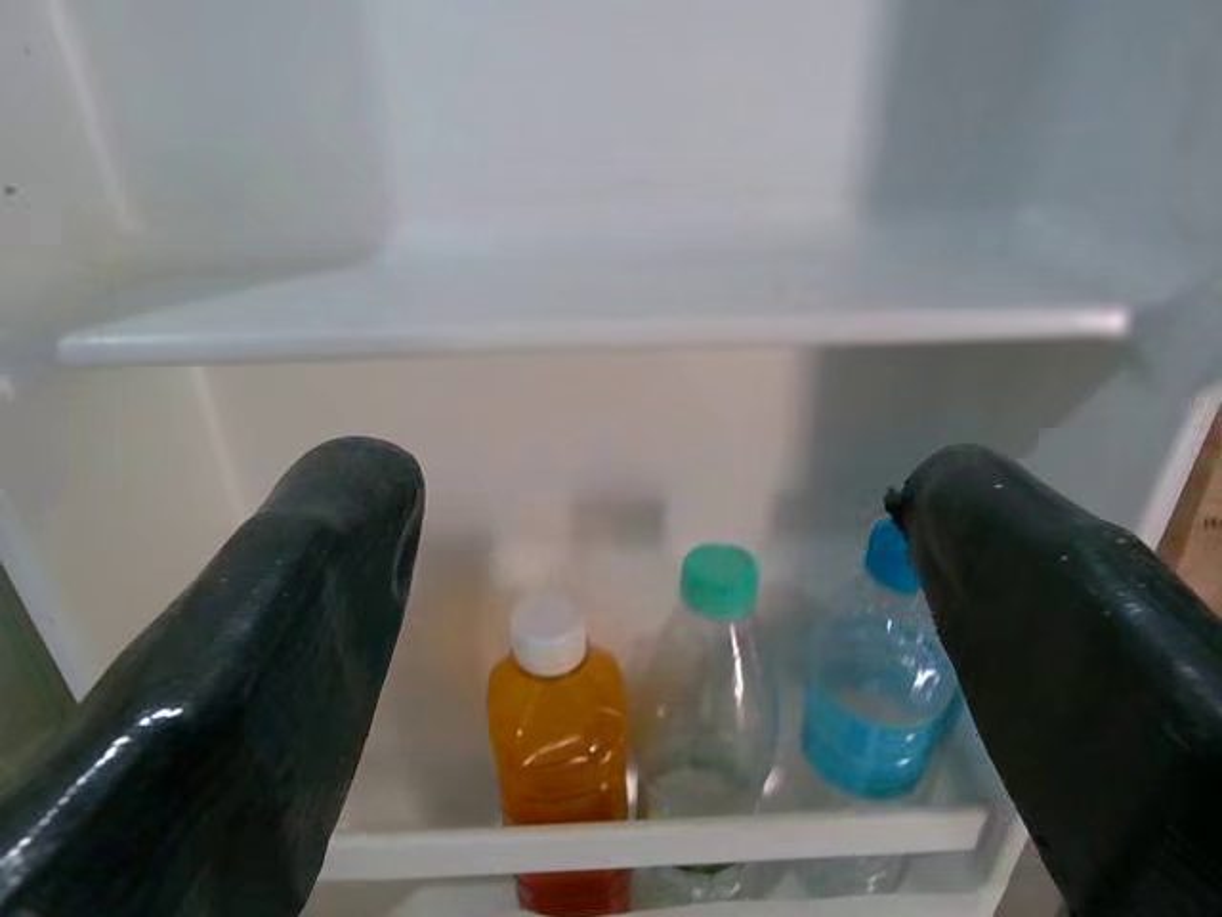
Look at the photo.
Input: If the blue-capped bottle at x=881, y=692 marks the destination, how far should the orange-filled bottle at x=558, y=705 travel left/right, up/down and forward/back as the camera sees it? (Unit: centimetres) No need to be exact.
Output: 13 cm to the right, 1 cm up, 1 cm back
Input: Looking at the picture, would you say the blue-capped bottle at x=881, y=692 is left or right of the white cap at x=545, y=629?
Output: right
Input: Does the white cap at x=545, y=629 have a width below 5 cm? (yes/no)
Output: yes
